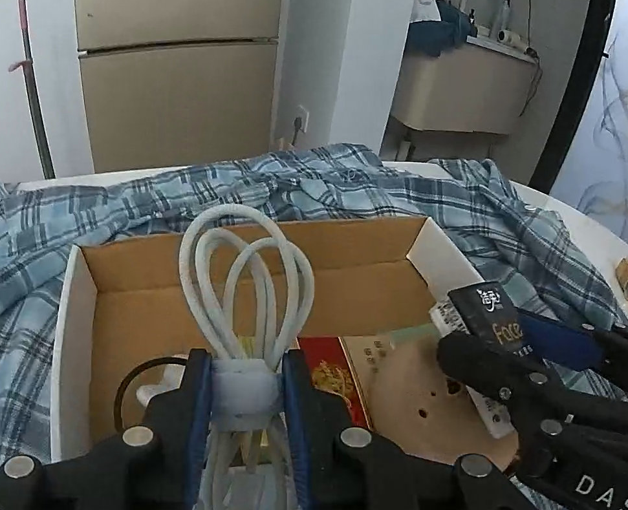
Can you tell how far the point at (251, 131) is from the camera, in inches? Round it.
43
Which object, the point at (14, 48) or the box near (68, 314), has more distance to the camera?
point at (14, 48)
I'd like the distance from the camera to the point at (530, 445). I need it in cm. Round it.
10
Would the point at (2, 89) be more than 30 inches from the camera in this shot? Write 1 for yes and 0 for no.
1
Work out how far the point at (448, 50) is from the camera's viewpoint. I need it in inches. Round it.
48
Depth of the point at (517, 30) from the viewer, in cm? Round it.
162
